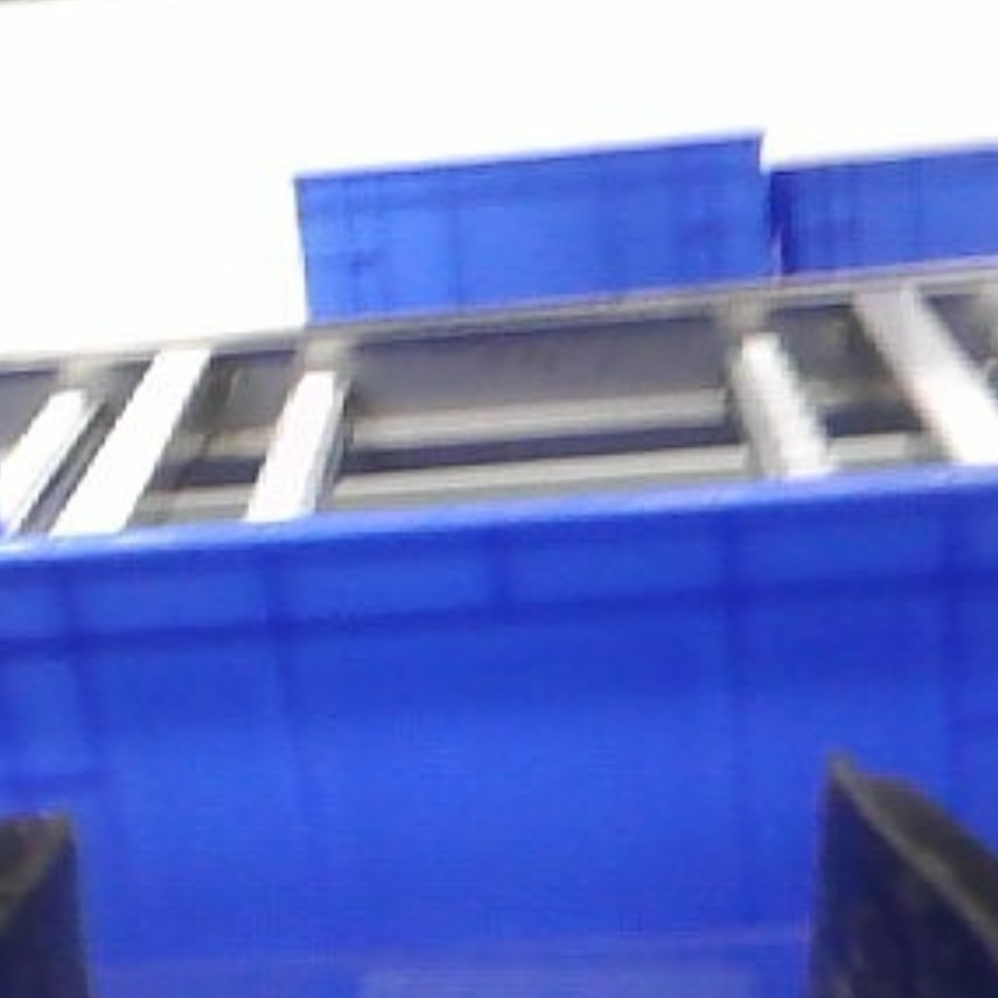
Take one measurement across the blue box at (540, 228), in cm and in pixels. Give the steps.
True size ≈ 41.4 cm
Opposite edges: (305, 250), (766, 208)
Size in the image = √((766 - 305)² + (250 - 208)²) = 463 px
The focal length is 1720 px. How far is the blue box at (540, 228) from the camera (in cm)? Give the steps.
Distance = focal length · true size / size in the image = 1720 · 41.4 / 463 = 153.8 cm
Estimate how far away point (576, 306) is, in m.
1.20
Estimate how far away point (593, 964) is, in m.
0.56
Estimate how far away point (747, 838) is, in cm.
54.9
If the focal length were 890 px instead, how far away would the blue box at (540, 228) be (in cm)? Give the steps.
Distance = focal length · true size / size in the image = 890 · 41.4 / 463 = 79.6 cm
